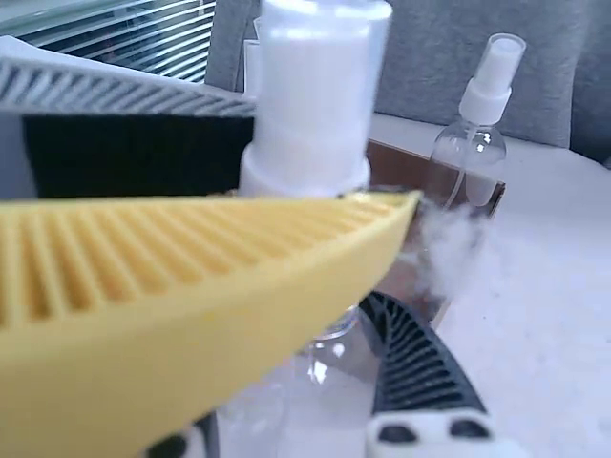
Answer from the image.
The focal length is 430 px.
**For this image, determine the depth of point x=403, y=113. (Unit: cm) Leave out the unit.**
46.2

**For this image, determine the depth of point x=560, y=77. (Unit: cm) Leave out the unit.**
38.0

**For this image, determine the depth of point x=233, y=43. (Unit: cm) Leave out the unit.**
45.9

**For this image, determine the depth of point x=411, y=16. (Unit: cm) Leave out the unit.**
40.8

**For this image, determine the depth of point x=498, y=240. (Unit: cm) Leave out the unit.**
33.0

